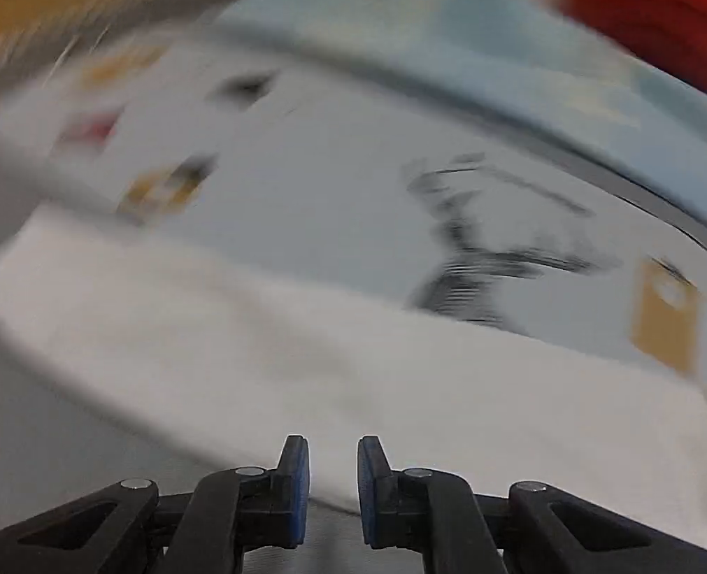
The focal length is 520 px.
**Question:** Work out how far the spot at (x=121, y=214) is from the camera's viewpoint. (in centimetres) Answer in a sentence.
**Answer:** Measured from the camera, the spot at (x=121, y=214) is 37.6 cm away.

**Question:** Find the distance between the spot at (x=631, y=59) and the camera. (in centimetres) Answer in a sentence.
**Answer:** The spot at (x=631, y=59) appears at a camera distance of 60.1 cm.

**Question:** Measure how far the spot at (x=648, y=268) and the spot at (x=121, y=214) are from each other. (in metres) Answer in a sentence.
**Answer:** The segment joining the spot at (x=648, y=268) and the spot at (x=121, y=214) has a length of 0.441 m.

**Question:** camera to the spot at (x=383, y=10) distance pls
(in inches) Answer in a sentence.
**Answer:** The spot at (x=383, y=10) appears at a camera distance of 26.3 in.

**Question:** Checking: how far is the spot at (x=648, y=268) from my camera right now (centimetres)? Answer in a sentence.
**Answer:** The range from the camera to the spot at (x=648, y=268) is 40.4 cm.

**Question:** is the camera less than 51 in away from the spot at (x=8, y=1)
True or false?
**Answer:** True.

